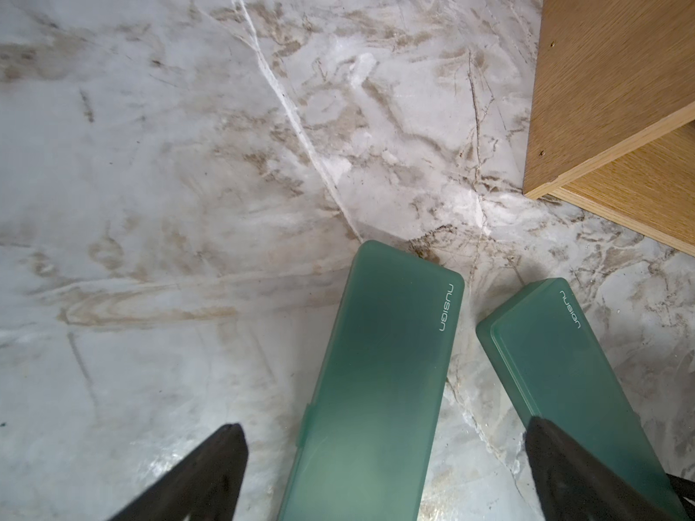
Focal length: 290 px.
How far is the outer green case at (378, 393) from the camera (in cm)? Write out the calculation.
Real size ≈ 6.7 cm
Endpoints: (318, 378), (439, 408)
Apparent size = √((439 − 318)² + (408 − 378)²) = 125 px
Depth = focal length × real size ÷ apparent size = 290 × 6.7 ÷ 125 = 15.5 cm
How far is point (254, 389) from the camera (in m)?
0.160
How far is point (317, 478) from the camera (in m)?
0.137
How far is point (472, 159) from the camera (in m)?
0.224
